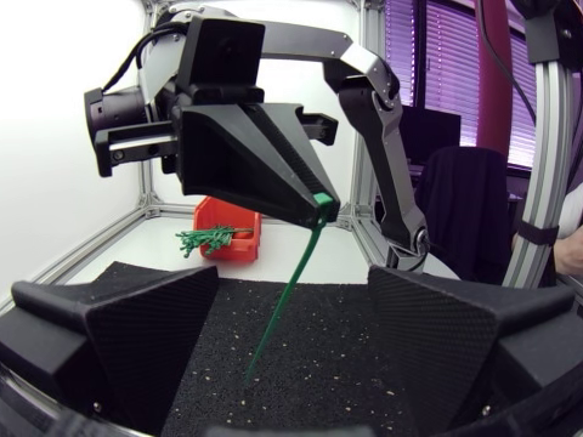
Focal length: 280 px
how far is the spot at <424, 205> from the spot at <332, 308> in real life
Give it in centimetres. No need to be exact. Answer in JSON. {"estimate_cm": 75}
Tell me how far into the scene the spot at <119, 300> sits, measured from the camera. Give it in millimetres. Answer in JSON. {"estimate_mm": 48}
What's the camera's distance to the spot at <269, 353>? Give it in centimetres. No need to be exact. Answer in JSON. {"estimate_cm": 36}
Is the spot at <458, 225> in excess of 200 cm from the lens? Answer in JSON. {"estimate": false}
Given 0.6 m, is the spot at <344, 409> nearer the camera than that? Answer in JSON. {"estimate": true}
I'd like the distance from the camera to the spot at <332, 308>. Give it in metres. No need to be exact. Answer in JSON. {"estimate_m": 0.46}
